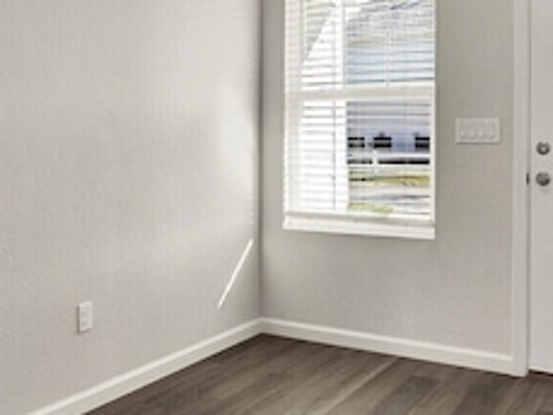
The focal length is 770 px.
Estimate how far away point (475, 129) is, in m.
3.801
